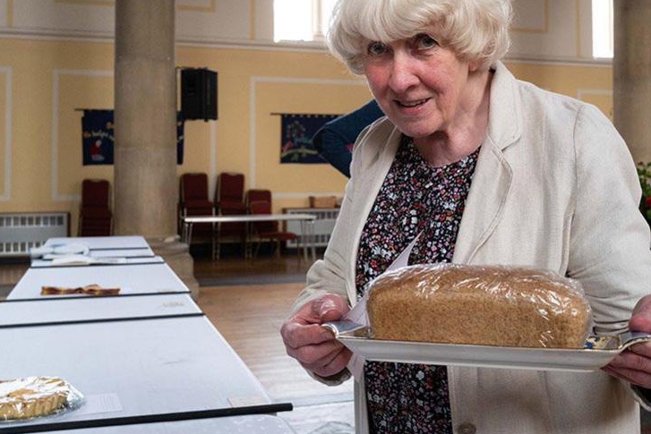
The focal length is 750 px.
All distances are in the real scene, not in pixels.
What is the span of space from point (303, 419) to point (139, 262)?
1.19 metres

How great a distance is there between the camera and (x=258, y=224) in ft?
37.4

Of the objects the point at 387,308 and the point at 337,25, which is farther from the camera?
the point at 337,25

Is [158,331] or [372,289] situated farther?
[158,331]

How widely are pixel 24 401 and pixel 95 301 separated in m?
1.36

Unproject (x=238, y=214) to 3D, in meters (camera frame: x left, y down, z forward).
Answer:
(1.31, -0.04, 11.29)

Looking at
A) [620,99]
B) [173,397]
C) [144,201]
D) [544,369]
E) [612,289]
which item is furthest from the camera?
[620,99]

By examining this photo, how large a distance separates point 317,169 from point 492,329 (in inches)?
438

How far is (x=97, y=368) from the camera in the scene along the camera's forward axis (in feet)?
5.80

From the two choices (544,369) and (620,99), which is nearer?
(544,369)

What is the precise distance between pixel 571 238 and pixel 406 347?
358 mm

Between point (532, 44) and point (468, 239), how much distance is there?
41.8 feet

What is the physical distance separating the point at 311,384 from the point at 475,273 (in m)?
3.69

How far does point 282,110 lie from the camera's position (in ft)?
38.6

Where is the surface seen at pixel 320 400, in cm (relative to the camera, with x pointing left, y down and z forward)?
(3, 103, 423)

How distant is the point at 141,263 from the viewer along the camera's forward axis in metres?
3.90

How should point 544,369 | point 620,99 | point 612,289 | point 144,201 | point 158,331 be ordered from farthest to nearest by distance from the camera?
point 620,99 → point 144,201 → point 158,331 → point 612,289 → point 544,369

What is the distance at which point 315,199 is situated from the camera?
11926 millimetres

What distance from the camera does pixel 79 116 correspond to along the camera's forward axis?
10834 mm

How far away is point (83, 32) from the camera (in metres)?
10.8

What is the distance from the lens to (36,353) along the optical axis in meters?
1.91

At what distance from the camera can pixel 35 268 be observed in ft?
12.1

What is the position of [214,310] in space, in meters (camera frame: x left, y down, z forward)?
(1.04, 0.87, 7.01)
